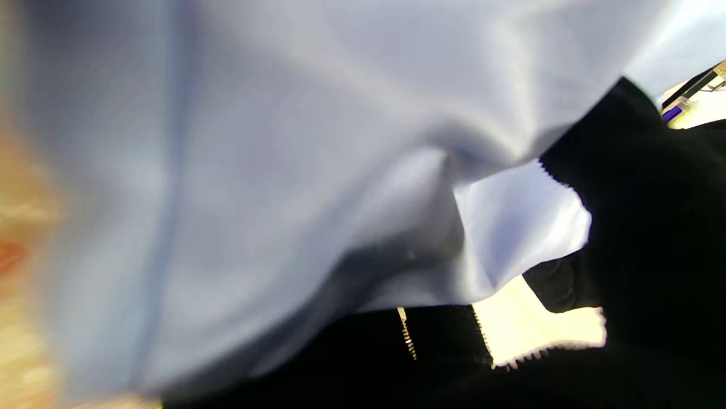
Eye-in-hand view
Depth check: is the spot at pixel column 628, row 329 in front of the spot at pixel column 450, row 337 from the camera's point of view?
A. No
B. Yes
B
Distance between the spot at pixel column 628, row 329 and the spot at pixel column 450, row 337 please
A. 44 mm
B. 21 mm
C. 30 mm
A
